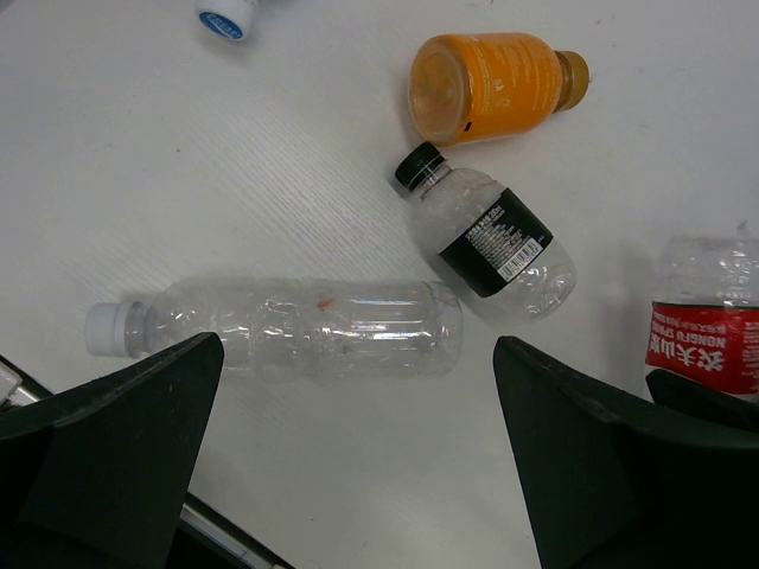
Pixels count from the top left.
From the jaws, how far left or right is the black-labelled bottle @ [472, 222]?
64 millimetres to the right, more or less.
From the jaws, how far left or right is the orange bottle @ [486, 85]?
67 millimetres to the right, more or less.
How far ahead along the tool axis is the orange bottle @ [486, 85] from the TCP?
Approximately 168 millimetres.
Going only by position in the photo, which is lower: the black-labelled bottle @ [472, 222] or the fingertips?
The fingertips are lower in the photo.
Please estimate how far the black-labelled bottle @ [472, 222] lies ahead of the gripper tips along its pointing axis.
129 millimetres forward.
